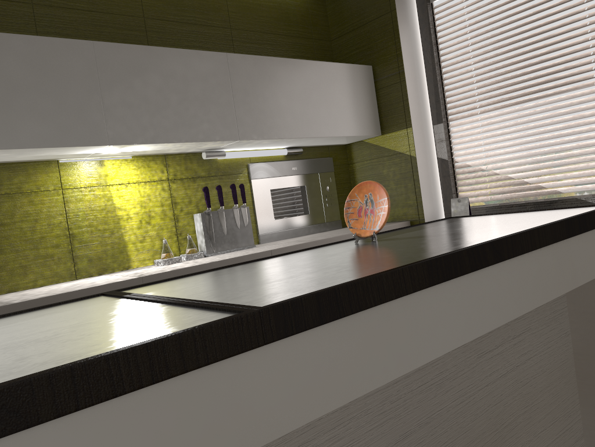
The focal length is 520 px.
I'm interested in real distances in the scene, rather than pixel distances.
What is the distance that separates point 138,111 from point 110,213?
0.53m

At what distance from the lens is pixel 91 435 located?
1.97ft

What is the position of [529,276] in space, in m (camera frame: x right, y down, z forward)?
(0.57, 0.13, 1.27)

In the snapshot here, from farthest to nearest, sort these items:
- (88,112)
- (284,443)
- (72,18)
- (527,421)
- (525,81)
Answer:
1. (525,81)
2. (72,18)
3. (88,112)
4. (527,421)
5. (284,443)

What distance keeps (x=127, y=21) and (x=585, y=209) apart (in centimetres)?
221

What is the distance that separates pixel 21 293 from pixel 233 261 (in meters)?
0.87

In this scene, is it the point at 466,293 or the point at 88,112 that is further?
the point at 88,112

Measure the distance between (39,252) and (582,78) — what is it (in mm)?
2636

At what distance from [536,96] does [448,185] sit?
26.9 inches

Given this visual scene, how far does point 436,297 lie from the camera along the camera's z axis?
103 cm

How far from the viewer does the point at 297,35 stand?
3263mm

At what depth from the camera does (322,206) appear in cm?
329

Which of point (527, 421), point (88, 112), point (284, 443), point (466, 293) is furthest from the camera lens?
point (88, 112)

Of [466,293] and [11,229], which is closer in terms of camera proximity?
[466,293]

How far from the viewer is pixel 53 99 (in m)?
2.00

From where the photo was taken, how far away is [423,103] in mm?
3123

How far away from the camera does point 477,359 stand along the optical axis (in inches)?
57.8

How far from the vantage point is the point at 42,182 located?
7.44 feet

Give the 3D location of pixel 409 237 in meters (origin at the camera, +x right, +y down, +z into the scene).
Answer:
(0.34, 0.04, 1.57)

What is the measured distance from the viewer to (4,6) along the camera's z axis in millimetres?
2216

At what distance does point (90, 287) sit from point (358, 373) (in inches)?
53.6

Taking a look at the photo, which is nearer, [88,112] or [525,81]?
[88,112]

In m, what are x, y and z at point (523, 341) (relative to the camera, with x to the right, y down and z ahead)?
(0.72, 0.37, 1.63)
